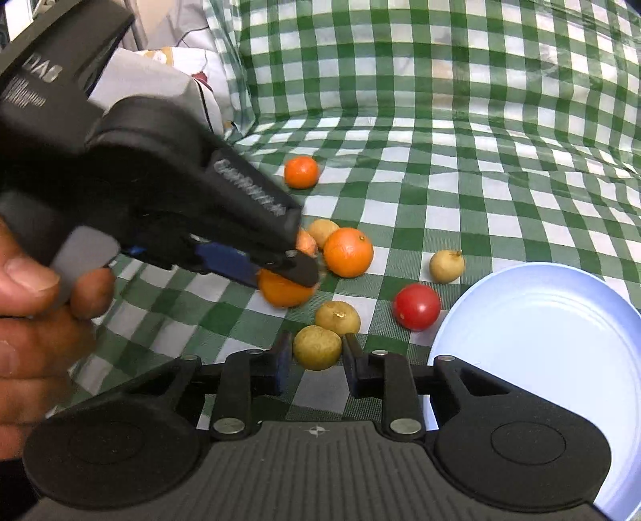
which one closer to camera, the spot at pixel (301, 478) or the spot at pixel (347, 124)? The spot at pixel (301, 478)
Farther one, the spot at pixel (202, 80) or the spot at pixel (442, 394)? The spot at pixel (202, 80)
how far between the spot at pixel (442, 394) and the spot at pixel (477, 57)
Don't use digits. Forty-nine centimetres
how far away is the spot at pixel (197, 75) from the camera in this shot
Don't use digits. Thirty-nine centimetres
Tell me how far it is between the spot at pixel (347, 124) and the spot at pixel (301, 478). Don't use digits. Forty-eight centimetres
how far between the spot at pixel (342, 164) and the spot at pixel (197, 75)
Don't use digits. Thirty centimetres
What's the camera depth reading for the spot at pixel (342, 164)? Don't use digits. Thirty-five centimetres
